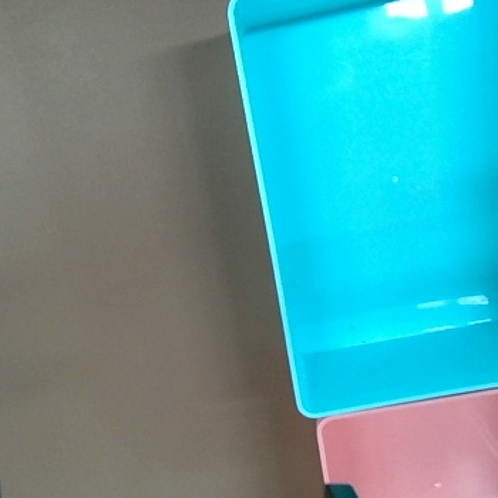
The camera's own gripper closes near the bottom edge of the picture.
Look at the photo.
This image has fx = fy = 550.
### Lateral shift needed to align the end effector with the blue bin seen at column 426, row 87 (cm)? Answer in JSON. Positive means right.
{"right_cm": 20.2}

### Does the hand have to go higher or lower in its camera image to point at the blue bin seen at column 426, row 87? Answer in JSON.
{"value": "up"}

### Ignoring left-right and up-down, how far ahead of the fingers along the tool axis is the blue bin seen at column 426, row 87 (cm)? Answer in JSON.
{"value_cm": 32.4}

